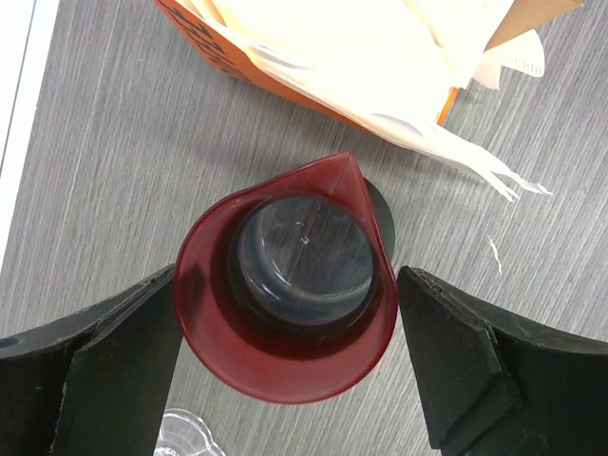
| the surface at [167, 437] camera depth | 28.4 cm |
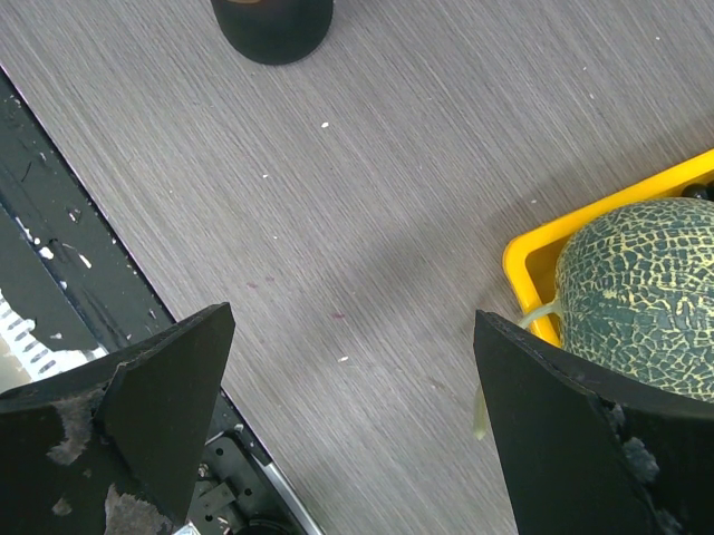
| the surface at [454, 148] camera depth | 33.9 cm |
